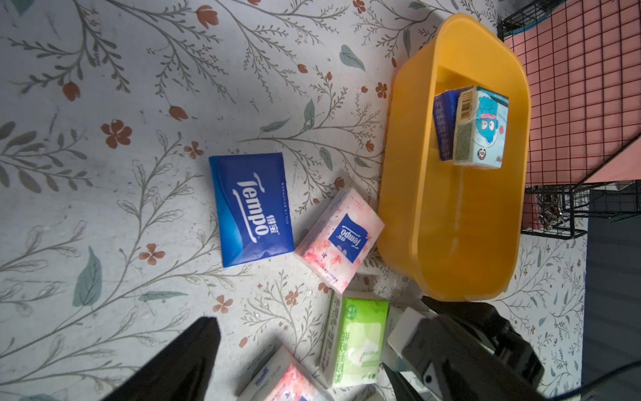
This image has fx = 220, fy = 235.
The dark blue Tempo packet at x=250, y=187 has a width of 5 cm.
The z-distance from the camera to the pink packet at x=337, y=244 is 19 cm.
